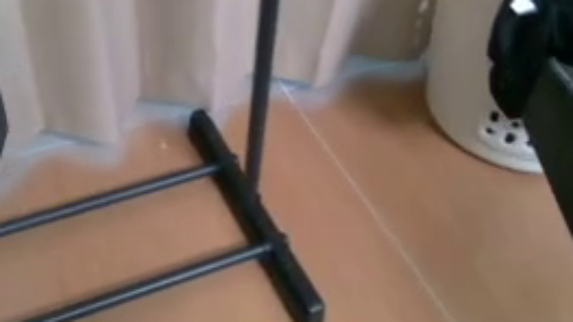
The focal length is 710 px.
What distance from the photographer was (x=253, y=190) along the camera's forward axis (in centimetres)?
103.0

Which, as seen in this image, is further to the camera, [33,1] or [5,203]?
[5,203]

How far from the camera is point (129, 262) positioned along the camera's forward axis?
0.991 m

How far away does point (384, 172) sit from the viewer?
3.824 feet

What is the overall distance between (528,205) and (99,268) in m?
0.660

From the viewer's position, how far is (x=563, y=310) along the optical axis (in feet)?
3.359

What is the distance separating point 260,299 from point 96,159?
14.01 inches

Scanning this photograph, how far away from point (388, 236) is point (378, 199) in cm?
7.2

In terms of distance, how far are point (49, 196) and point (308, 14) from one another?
1.637ft

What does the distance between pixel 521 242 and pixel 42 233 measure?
70.3cm

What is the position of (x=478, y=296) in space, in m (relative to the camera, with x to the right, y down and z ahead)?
(0.259, 0.185, 1.023)

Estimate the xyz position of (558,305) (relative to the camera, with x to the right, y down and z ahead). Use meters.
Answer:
(0.368, 0.196, 1.028)

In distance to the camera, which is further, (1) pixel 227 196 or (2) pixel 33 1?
(1) pixel 227 196

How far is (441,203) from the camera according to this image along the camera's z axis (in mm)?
1134

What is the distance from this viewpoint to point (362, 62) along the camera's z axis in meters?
1.332

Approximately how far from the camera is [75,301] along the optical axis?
0.941 metres

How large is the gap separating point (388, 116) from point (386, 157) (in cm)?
10.5

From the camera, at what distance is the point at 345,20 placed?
1185 millimetres

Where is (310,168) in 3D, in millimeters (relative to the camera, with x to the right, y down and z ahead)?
(34, 10, 1155)

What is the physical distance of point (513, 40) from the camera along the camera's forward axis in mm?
931
